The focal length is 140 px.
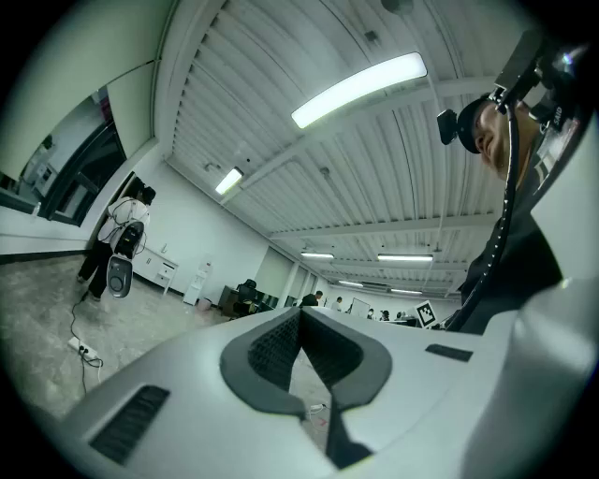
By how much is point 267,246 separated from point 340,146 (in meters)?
4.24

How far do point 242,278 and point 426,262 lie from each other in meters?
5.64

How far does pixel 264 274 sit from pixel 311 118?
4882 millimetres

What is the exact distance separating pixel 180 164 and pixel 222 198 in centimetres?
153.8

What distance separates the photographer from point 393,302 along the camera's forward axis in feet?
15.23

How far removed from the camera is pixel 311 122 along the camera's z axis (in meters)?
1.13

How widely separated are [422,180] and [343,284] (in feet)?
17.60

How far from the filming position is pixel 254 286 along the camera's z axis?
11.989 ft

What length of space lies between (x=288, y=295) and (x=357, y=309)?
279.7 cm

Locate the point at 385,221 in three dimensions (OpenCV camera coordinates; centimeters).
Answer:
(163.4, -36.6, 252.7)

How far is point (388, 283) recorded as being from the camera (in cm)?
475.6

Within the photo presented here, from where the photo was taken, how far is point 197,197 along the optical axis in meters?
3.44

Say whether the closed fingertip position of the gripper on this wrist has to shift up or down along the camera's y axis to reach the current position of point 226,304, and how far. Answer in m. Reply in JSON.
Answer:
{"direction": "down", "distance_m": 1.716}

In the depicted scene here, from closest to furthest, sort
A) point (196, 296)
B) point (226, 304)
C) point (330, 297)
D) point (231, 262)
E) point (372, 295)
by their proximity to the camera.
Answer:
point (196, 296)
point (226, 304)
point (231, 262)
point (372, 295)
point (330, 297)

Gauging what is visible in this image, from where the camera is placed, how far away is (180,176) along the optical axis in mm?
3026

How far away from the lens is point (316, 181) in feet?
7.49

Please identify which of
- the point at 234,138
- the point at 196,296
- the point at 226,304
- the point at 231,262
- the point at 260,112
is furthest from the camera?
the point at 231,262

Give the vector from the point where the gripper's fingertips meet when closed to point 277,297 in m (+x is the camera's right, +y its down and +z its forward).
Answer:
(-0.969, 2.298, 5.352)

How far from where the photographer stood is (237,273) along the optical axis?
4.25 m

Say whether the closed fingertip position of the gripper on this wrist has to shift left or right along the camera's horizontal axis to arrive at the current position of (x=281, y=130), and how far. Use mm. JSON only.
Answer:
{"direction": "left", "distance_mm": 277}

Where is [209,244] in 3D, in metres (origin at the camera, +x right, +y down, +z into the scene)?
(-2.647, 0.135, 3.670)

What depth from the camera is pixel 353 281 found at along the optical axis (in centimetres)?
558.8

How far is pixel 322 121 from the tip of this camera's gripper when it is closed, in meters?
1.93

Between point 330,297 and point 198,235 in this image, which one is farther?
point 330,297

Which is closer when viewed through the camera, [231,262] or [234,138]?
[234,138]

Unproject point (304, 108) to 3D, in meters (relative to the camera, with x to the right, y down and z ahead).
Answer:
(0.030, -1.211, 1.024)

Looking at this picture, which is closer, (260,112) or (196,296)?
(260,112)
